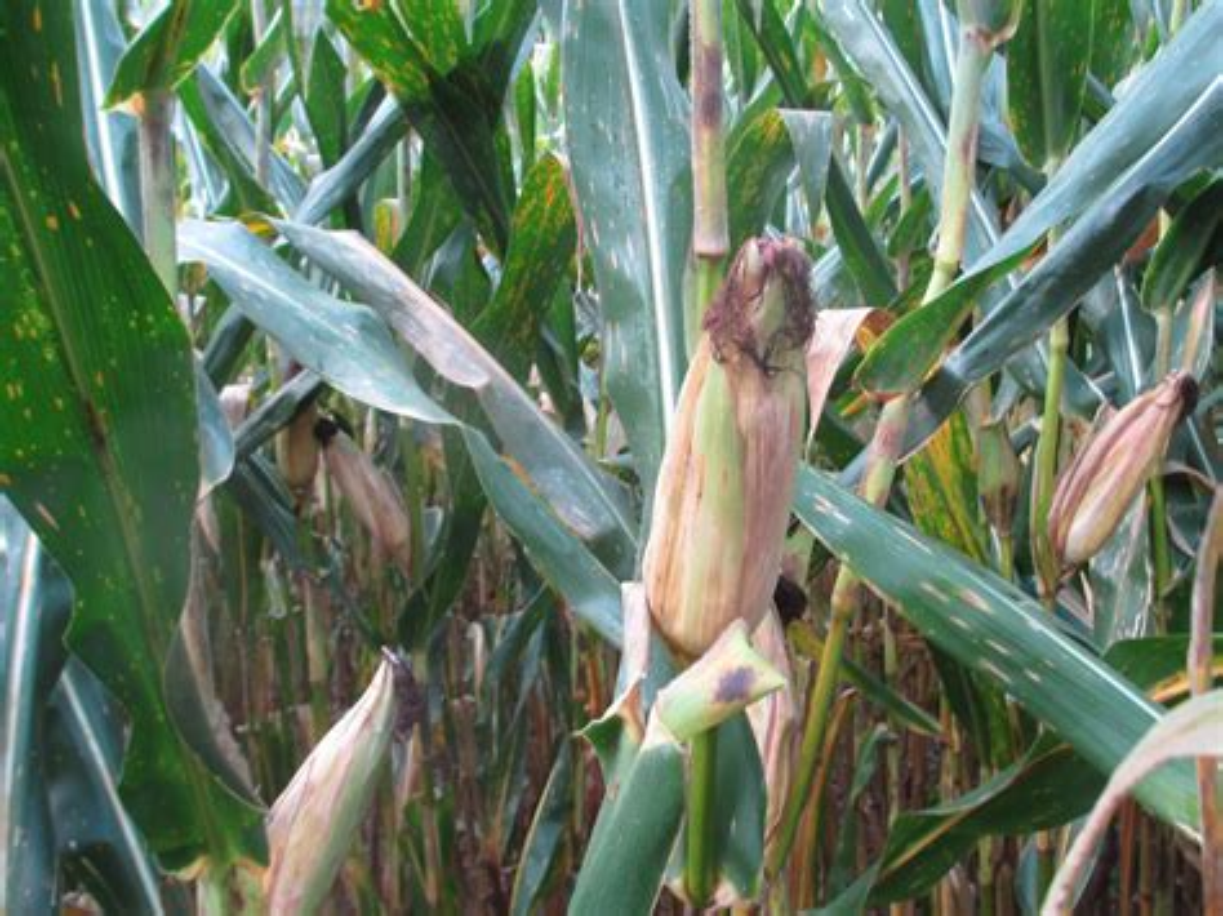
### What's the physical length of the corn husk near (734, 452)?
210 millimeters, roughly.

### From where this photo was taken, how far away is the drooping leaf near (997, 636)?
That's 1162 millimeters.

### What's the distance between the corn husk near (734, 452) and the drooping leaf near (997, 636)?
269 millimeters or so.

